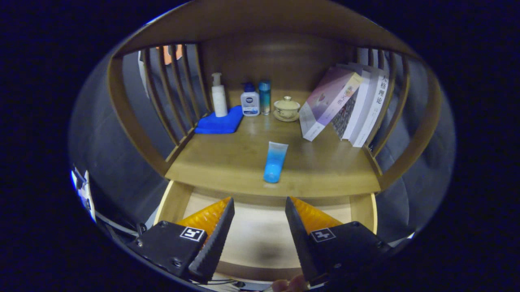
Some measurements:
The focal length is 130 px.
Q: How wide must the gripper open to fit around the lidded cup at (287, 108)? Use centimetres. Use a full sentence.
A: To fit around the lidded cup at (287, 108), the fingers should spread 7.9 cm.
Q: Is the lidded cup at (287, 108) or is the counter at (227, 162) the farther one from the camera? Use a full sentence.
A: Of the lidded cup at (287, 108) and the counter at (227, 162), the more remote from the camera is the lidded cup.
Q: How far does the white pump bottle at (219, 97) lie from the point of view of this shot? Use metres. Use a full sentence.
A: Looking through the camera, the white pump bottle at (219, 97) is about 0.395 m away.
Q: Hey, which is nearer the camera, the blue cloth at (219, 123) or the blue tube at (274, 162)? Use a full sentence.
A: Of the blue cloth at (219, 123) and the blue tube at (274, 162), the shallower in depth is the blue tube.
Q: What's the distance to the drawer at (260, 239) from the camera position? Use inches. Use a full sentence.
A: The z-distance from the camera to the drawer at (260, 239) is 9.6 in.
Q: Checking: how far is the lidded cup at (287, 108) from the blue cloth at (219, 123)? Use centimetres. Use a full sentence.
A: From the lidded cup at (287, 108) to the blue cloth at (219, 123) it is 20.9 cm.
